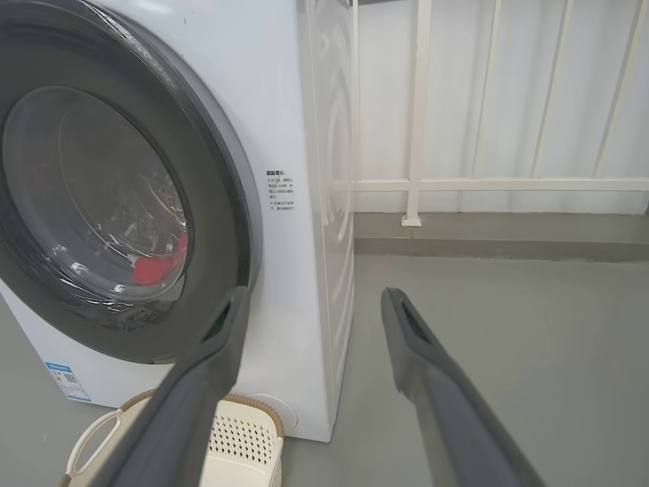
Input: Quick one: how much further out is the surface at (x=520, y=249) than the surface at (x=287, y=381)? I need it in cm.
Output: 59.3 centimetres
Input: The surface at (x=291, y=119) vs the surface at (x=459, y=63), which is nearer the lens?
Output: the surface at (x=291, y=119)
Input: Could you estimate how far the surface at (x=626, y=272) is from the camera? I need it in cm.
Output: 98.7 centimetres
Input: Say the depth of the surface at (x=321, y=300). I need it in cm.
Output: 45.0 centimetres
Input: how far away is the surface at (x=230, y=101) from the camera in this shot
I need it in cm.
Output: 34.0 centimetres
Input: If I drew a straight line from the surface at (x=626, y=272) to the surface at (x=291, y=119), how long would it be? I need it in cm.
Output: 113.5 centimetres
